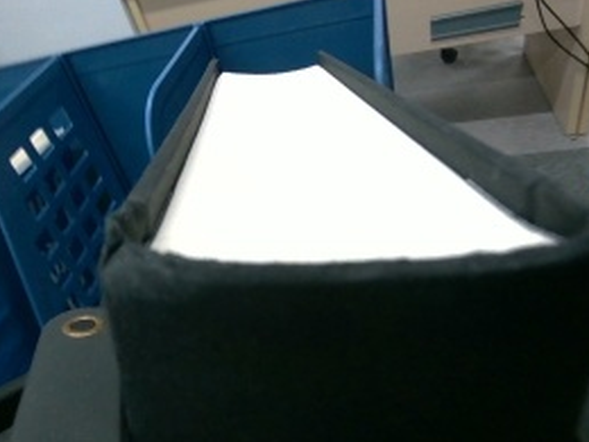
Seen from the camera, pixel <404, 94> lies at a depth of 1.84m.
In this image, the depth of the rack seen at <62, 187> is roughly 0.24m.
Comparing how far pixel <73, 39> and pixel <23, 214> are from the camera, the nearer is pixel <23, 214>.
Along the camera's viewing axis, pixel <19, 57> is 1.47m out.
